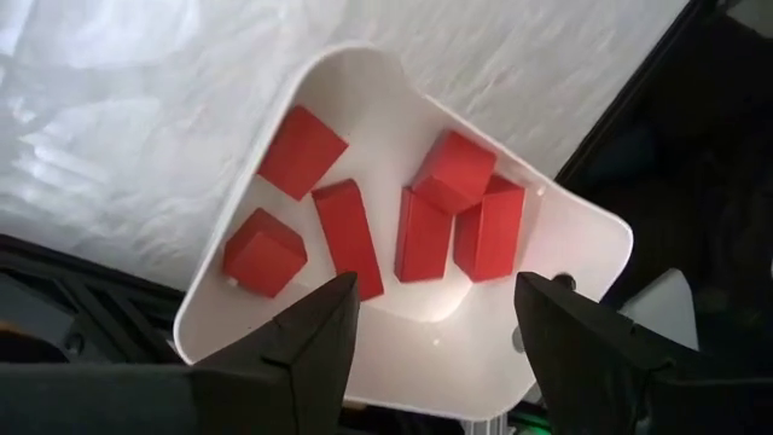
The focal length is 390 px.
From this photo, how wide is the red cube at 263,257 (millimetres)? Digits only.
35
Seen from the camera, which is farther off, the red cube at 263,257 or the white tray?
white tray
